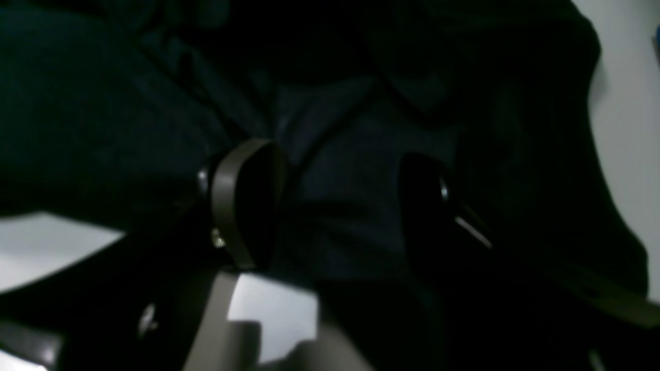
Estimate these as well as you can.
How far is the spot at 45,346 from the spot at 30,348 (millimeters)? 2 mm
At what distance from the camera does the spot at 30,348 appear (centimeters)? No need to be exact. 4 cm
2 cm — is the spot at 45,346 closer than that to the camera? No
